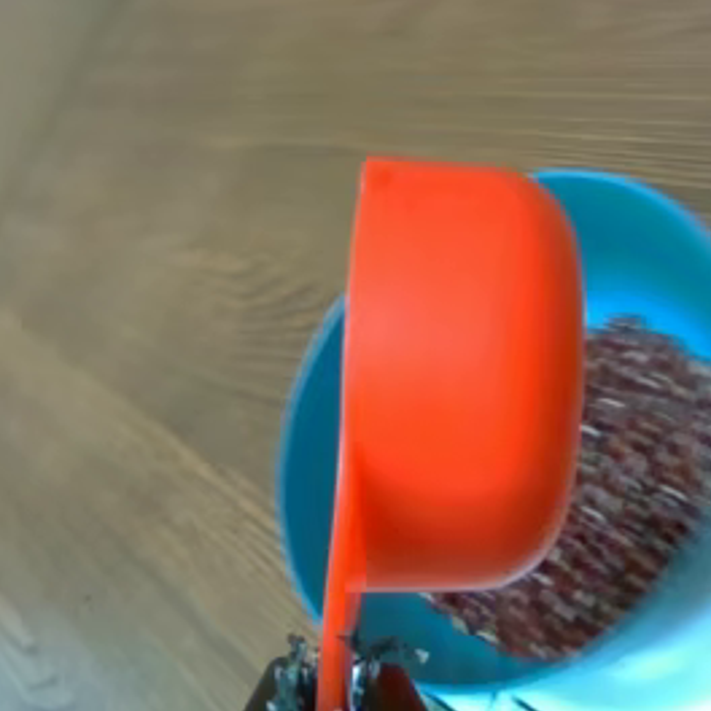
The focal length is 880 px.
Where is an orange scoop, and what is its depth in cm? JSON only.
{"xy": [464, 267], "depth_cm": 10.4}
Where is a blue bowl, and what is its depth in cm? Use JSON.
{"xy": [655, 267], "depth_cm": 28.7}
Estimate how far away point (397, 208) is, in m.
0.11
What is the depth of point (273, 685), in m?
0.08
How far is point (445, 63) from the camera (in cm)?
51.9
